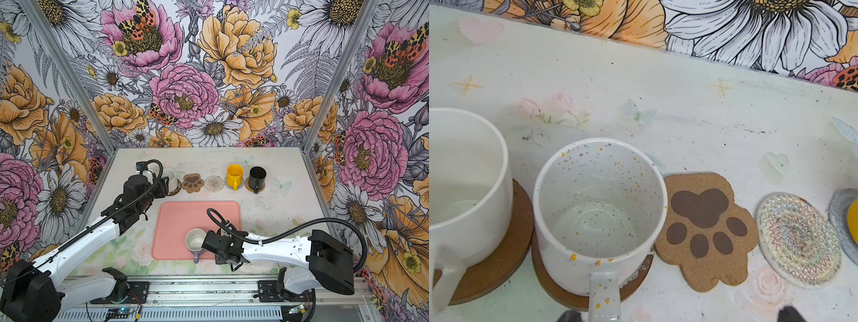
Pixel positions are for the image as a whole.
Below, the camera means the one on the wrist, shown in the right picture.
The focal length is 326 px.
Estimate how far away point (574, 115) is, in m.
0.386
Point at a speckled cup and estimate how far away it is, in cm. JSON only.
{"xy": [597, 205], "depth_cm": 30.7}
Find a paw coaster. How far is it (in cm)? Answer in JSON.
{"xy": [700, 230], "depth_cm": 34.0}
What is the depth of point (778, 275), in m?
0.343
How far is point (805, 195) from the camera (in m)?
0.419
